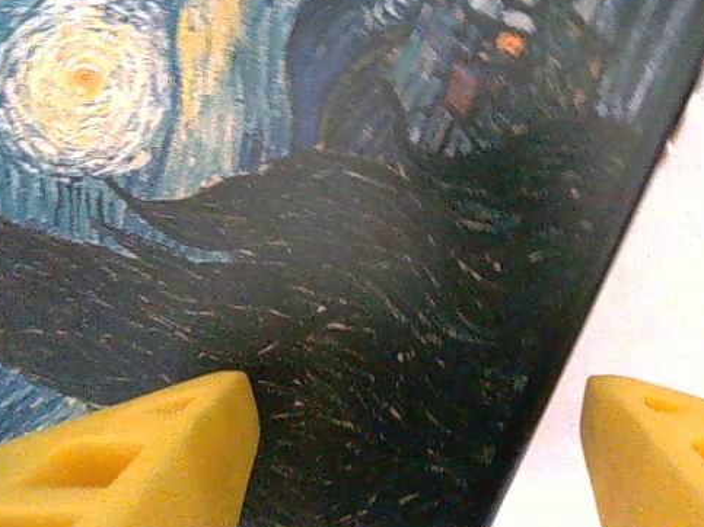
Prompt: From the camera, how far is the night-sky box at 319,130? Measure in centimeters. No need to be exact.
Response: 9

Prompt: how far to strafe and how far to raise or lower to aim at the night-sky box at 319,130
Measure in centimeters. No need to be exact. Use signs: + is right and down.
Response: [-2, -4]

